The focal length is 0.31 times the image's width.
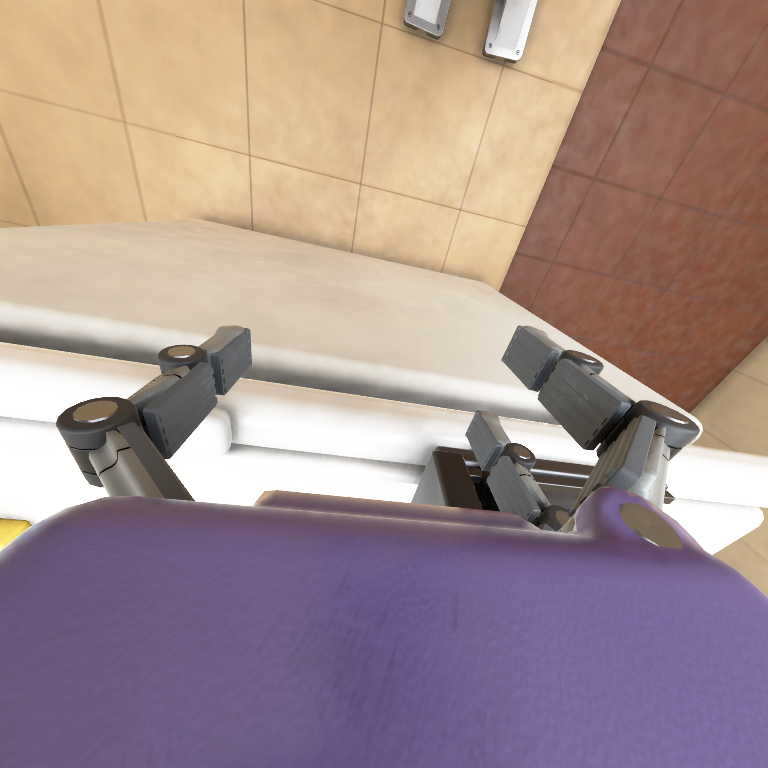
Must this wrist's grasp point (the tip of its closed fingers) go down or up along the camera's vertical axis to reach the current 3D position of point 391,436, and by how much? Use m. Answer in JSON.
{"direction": "down", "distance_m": 0.049}

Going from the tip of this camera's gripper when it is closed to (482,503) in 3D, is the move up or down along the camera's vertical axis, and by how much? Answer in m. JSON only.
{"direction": "down", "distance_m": 0.092}

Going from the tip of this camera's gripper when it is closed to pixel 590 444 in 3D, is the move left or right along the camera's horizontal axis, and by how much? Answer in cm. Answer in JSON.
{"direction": "right", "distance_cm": 7.2}

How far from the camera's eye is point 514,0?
0.62 m

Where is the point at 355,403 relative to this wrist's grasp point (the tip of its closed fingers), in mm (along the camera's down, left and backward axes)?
(24, 19, -68)

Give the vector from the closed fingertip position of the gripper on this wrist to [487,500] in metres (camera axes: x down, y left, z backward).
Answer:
(0.088, -0.074, -0.038)

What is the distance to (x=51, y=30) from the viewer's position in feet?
2.11

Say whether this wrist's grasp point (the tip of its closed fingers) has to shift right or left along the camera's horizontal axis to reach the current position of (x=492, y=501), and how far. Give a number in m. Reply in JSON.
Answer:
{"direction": "right", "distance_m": 0.075}

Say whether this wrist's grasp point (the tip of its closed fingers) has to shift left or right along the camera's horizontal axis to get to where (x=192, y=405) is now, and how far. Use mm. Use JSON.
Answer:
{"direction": "left", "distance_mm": 62}

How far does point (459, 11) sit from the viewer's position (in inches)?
25.67

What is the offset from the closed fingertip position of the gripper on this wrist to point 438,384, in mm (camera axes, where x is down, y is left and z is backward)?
(9, -60, -136)

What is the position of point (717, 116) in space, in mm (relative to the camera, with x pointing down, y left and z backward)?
(-752, -937, -767)

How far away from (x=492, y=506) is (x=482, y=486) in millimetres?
17

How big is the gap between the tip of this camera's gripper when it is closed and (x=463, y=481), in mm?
91

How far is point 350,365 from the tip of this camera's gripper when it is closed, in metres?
0.13

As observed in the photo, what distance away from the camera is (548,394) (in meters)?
0.11

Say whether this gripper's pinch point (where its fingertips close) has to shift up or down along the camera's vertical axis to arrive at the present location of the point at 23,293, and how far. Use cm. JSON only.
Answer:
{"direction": "up", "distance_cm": 7.4}

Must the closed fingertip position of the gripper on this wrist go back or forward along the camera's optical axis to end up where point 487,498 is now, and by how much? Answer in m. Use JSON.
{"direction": "forward", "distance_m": 0.038}

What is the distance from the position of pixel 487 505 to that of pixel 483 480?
16 mm
